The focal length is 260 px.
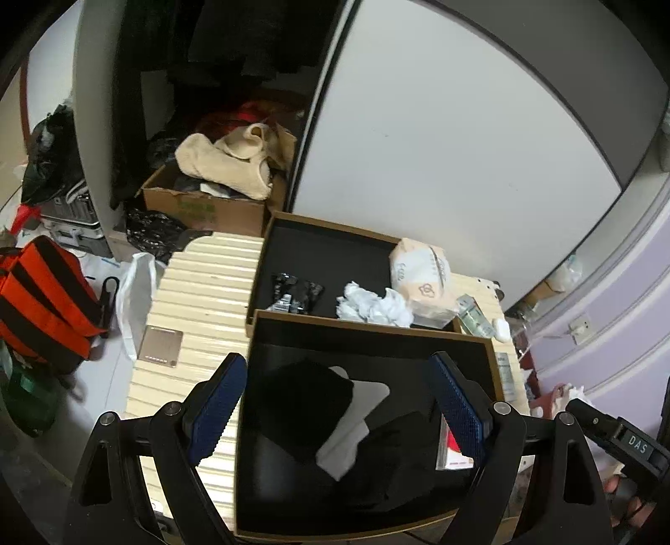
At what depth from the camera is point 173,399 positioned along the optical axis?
0.728 feet

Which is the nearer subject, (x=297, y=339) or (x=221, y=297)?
(x=297, y=339)

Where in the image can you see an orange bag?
(46, 302)

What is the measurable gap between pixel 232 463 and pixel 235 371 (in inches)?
7.81

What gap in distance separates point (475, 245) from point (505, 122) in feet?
0.878

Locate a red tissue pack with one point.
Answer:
[454,451]

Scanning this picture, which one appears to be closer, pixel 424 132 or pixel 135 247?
pixel 424 132

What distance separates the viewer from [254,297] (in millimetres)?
318

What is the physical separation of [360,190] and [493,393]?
365 millimetres

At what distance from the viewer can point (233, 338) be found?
0.949 ft

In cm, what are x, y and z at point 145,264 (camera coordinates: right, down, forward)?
(-29.7, -2.7, 31.7)

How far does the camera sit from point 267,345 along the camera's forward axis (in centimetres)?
29.2

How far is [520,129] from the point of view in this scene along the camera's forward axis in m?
0.278

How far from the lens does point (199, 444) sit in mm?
60

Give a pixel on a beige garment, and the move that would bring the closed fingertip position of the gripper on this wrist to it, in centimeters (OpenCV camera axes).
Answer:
[226,163], offset (-23.1, -28.2, 33.2)

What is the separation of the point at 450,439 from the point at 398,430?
6.8cm

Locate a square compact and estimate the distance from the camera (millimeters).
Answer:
(161, 346), 253 millimeters

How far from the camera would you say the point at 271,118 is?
1.924ft

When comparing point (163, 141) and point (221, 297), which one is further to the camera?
point (163, 141)

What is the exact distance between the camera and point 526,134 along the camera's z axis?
282 mm

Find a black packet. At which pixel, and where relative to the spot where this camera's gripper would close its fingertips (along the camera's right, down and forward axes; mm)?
(295, 291), offset (-49, -24, 170)

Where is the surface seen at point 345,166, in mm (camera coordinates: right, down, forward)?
(13, -179, 371)
